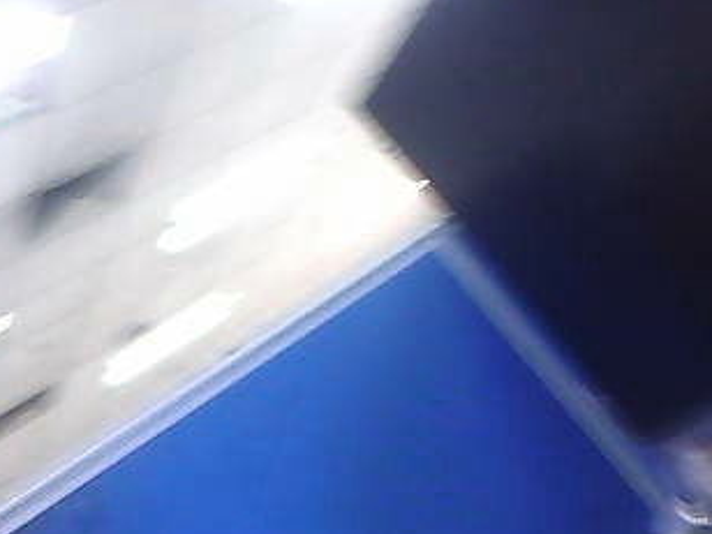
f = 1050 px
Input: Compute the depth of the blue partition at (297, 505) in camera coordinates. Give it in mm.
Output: Around 980 mm.
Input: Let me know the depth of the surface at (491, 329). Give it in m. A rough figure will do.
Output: Around 1.11 m.
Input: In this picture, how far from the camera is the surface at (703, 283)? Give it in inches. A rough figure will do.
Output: Around 29 in.
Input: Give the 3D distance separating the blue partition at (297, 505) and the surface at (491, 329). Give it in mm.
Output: Around 285 mm.
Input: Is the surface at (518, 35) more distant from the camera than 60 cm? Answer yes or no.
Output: Yes.
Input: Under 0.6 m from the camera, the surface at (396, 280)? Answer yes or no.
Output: No.
